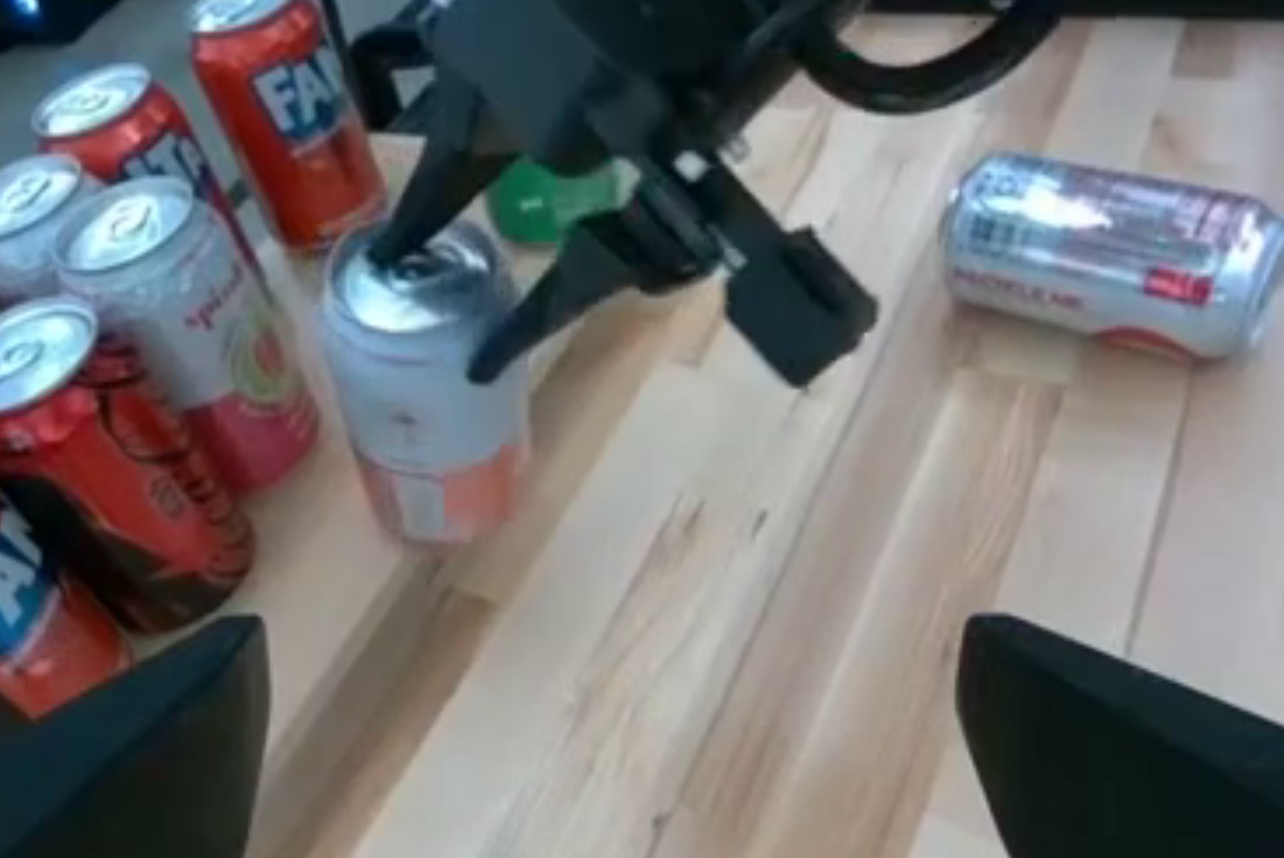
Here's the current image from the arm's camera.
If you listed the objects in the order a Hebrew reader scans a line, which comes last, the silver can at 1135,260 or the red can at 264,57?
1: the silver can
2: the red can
2: the red can
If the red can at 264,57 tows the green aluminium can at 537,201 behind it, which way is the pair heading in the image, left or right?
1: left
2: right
1: left
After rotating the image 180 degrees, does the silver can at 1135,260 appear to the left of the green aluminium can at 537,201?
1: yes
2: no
1: yes
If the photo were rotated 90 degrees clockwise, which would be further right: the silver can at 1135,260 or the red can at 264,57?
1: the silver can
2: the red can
2: the red can
